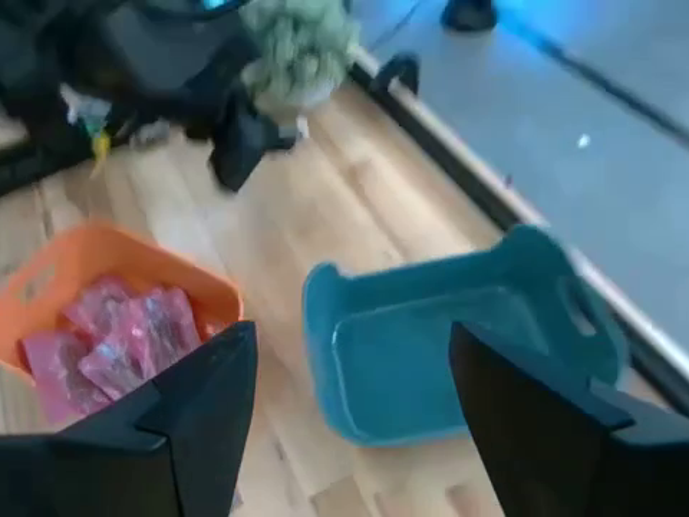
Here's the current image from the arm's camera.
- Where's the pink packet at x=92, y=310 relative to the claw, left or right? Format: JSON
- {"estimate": "left"}
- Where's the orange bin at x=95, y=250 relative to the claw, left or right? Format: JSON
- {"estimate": "left"}
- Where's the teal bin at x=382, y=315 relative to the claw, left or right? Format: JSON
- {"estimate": "right"}
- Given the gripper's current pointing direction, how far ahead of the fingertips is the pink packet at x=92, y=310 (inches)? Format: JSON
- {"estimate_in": 11.4}
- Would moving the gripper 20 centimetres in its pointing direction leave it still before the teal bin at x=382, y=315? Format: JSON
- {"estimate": true}
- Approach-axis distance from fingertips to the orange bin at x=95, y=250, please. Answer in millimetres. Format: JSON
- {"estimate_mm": 312}
